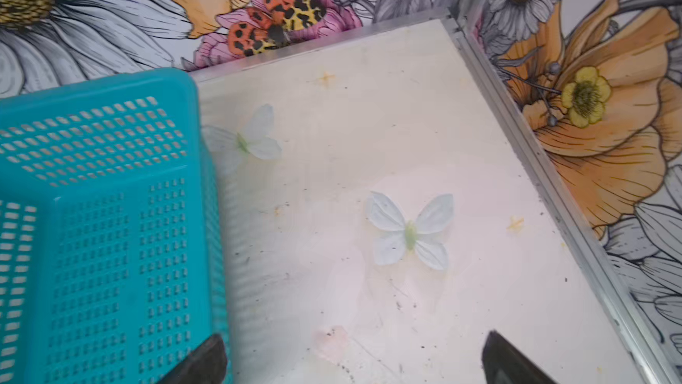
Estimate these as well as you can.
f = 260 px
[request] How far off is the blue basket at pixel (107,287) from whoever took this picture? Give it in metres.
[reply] about 0.282 m
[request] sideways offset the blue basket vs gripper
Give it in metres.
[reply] left: 0.266 m
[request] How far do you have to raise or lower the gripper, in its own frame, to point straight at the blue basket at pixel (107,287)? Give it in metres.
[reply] down: 0.120 m
